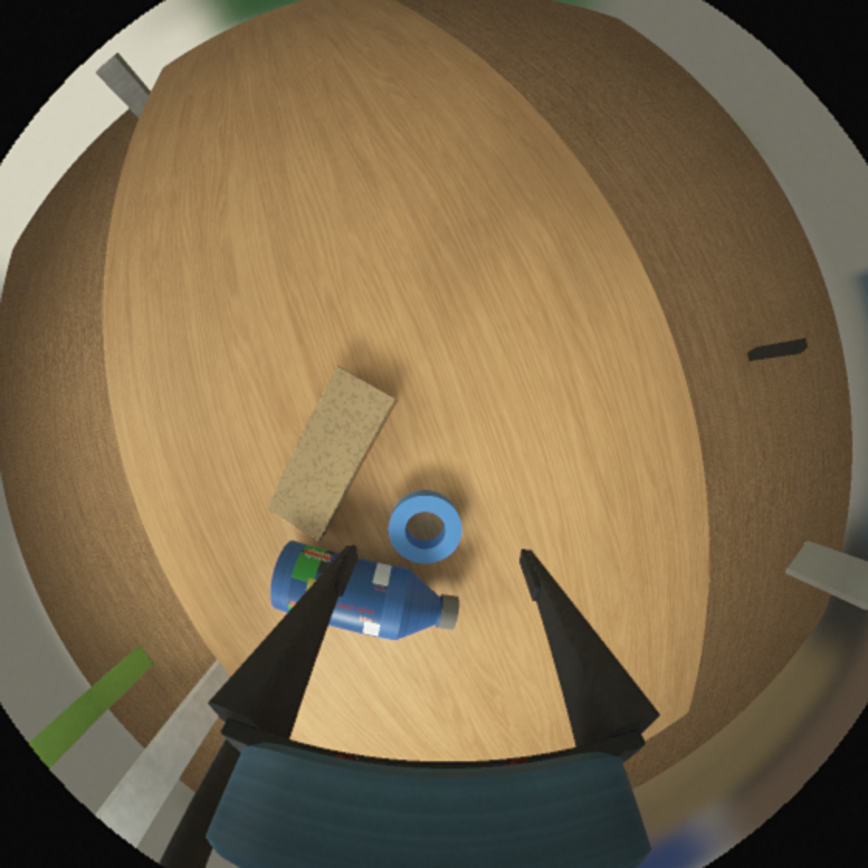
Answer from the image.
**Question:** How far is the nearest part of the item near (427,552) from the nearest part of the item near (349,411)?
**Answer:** approx. 1.6 in

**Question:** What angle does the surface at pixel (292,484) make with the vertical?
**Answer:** approx. 90 deg

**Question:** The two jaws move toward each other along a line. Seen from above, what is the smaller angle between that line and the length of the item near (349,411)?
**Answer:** approx. 61 deg

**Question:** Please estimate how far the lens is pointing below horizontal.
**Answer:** approx. 87 deg

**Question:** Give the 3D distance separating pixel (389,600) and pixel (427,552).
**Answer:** approx. 2.0 in

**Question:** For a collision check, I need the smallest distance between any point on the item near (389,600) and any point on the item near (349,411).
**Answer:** approx. 0.2 in

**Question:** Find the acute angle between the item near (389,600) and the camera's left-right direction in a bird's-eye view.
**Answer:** approx. 12 deg

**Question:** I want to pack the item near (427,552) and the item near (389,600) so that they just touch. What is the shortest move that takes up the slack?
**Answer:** approx. 0.3 in

